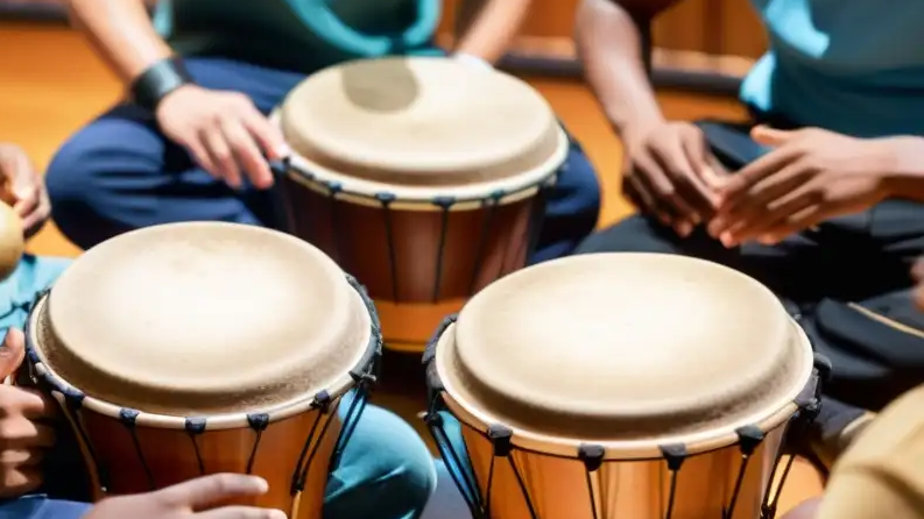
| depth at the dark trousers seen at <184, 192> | 2.26 m |
